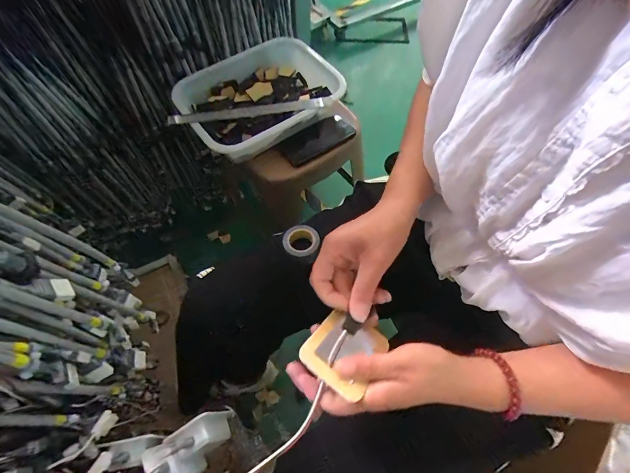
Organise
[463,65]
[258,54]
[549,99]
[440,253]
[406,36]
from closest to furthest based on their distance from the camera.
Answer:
[549,99] → [463,65] → [440,253] → [258,54] → [406,36]

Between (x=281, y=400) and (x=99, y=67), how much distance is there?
0.795 m

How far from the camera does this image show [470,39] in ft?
0.746

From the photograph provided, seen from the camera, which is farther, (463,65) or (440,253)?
(440,253)

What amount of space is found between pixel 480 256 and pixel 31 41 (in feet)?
2.497

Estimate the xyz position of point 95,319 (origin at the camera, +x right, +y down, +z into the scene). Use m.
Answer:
(-0.256, 0.097, 0.370)

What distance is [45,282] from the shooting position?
0.325 metres

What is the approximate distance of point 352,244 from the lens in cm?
30.1

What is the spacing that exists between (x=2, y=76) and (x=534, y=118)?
0.781 meters

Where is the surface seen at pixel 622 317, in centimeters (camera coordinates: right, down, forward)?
(20.4, 5.4, 21.0)

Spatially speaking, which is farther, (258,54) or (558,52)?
(258,54)

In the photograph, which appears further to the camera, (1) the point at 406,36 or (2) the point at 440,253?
(1) the point at 406,36

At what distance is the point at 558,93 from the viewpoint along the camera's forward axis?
7.62 inches

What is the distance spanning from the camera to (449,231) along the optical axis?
1.159 ft

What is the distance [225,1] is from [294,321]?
0.728 meters

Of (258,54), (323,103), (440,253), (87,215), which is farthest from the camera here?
(87,215)

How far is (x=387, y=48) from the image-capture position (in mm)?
1578

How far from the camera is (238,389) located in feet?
2.405

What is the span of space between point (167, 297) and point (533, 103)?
97.6cm

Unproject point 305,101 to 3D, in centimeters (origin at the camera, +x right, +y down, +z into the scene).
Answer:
(-1.9, -28.0, 65.8)

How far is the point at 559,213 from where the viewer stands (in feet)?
0.695

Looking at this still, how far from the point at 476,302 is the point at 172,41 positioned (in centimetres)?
71.7

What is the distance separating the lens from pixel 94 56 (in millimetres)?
580
